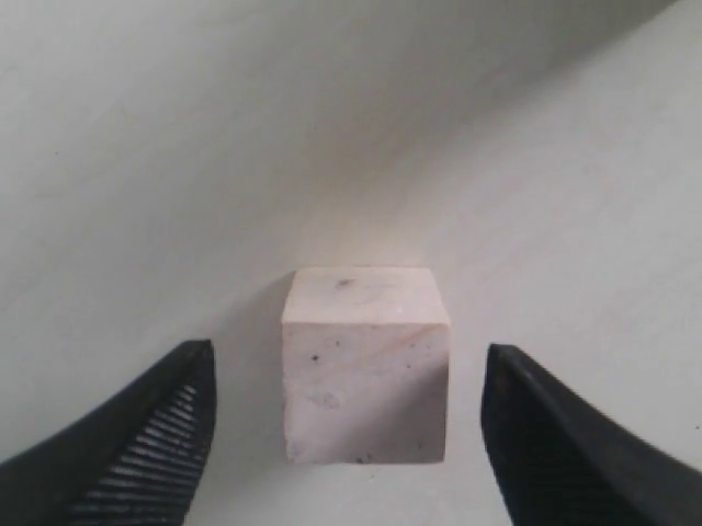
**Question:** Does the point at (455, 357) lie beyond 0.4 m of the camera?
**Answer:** No.

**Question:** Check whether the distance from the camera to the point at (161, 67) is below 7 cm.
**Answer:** No.

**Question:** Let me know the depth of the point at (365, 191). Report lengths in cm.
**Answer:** 15.7 cm.

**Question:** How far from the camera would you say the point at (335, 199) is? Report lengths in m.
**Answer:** 0.157 m.

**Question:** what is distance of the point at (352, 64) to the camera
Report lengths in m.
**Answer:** 0.147 m.

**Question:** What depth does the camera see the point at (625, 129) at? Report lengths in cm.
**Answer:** 15.1 cm.

